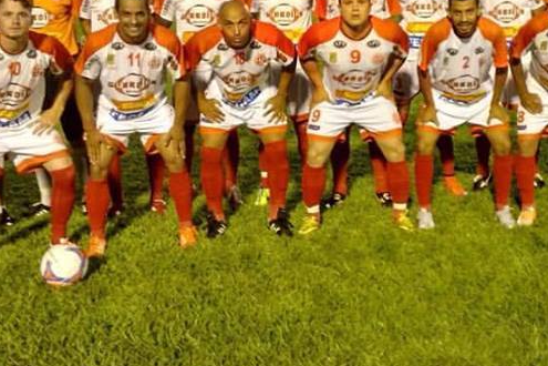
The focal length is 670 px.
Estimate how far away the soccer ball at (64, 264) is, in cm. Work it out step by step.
Edges: (39, 264), (89, 264)
Actual size: about 30.4 cm
Apparent size = 89 - 39 = 50 px
Depth = focal length * actual size / apparent size = 670 * 30.4 / 50 = 407.4 cm
